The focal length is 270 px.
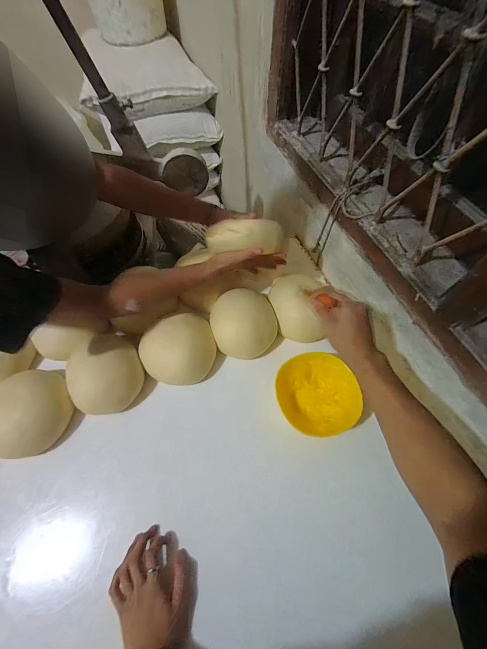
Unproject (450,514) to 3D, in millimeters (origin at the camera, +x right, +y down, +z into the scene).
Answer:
(232, 213, 309)

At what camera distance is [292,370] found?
0.581 m

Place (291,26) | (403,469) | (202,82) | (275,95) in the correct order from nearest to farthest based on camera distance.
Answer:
(403,469) → (291,26) → (275,95) → (202,82)

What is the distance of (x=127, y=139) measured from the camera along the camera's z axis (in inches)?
25.02

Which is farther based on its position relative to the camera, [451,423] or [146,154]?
[146,154]

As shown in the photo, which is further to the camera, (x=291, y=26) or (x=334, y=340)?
(x=291, y=26)

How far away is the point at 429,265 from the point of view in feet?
1.614

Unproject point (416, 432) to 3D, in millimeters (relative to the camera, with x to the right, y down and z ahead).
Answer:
(223, 139, 354)

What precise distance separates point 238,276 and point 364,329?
0.378 m

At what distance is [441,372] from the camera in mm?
486

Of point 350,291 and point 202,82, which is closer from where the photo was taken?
point 350,291

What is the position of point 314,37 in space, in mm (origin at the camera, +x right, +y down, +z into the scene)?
(137, -555, 532)

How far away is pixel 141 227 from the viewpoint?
2.878 ft

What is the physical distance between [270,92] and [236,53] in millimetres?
309

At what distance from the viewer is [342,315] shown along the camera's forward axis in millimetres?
445

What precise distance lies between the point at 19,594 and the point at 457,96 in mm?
989

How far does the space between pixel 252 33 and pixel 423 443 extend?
996mm

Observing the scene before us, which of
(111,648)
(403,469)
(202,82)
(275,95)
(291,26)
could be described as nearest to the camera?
(403,469)

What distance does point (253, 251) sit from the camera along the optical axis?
529 mm

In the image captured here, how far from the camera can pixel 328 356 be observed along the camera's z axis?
1.888 feet

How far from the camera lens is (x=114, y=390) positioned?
0.569 m

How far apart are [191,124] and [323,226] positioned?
84.8cm

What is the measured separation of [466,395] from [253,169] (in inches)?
36.18
